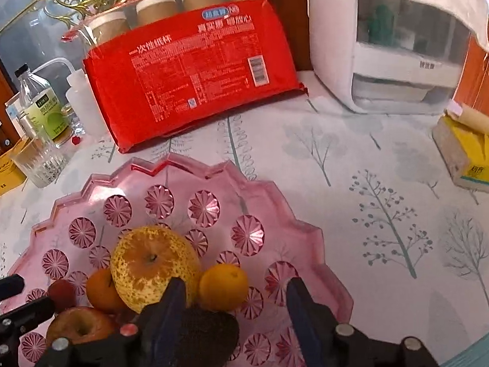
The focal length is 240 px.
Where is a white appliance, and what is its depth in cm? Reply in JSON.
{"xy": [386, 41], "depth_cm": 19.9}
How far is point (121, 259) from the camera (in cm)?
15.0
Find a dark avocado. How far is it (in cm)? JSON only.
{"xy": [203, 347], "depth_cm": 12.8}
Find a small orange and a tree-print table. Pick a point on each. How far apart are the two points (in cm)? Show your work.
Small orange: pixel (224, 288), depth: about 14.9 cm
Tree-print table: pixel (394, 224), depth: about 20.5 cm
Offset across the image: about 16.9 cm
Depth offset = 20.5 - 14.9 = 5.6 cm
Distance = sqrt(offset across the image^2 + depth offset^2) = sqrt(16.9^2 + 5.6^2) = 17.8 cm
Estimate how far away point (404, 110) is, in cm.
29.5
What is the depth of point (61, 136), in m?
0.383
